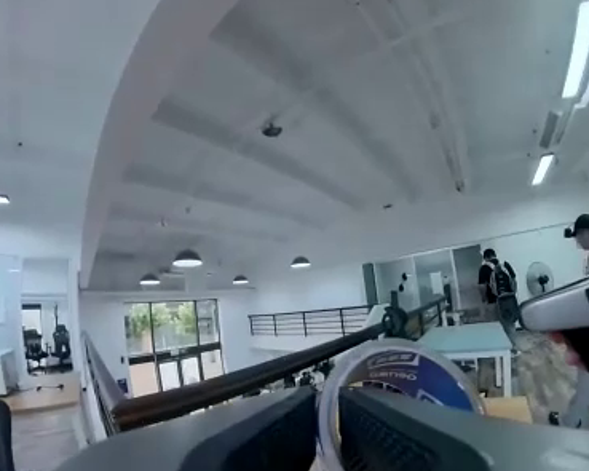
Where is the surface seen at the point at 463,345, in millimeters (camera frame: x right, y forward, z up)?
(1321, 1469, -841)

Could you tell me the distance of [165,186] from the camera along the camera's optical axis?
4.295 m

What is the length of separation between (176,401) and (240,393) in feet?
0.749

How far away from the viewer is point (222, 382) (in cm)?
71.0

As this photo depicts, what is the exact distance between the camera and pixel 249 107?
3.068 m

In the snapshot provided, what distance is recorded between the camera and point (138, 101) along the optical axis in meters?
0.997

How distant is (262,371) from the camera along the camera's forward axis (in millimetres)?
831

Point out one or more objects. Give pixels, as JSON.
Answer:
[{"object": "tape", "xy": [398, 376]}]

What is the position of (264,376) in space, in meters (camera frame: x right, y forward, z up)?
(-0.129, 0.818, -0.526)

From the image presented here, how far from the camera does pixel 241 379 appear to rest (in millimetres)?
754

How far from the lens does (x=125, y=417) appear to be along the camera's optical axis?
46.7 centimetres

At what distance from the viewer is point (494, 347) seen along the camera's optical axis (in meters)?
1.262
